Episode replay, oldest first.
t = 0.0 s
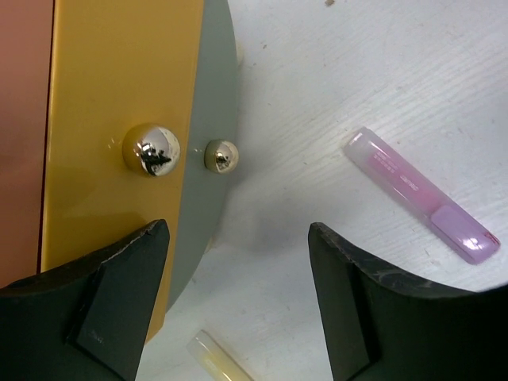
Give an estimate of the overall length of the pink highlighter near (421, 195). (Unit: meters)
0.116
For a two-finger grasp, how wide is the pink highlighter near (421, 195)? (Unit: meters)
0.024
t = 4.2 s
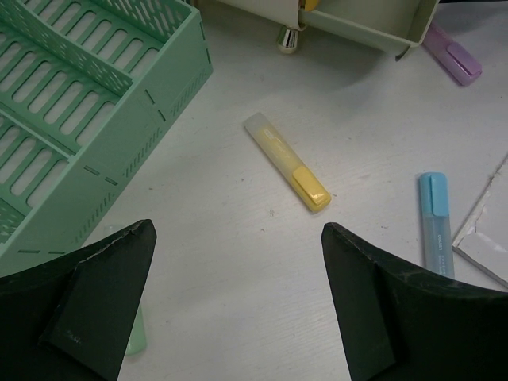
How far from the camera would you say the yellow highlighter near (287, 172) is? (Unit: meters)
0.309
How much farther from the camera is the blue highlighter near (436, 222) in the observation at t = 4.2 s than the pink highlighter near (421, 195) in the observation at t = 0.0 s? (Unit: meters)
0.085
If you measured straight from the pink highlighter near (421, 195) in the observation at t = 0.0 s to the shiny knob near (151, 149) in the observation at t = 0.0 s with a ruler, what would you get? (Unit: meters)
0.176
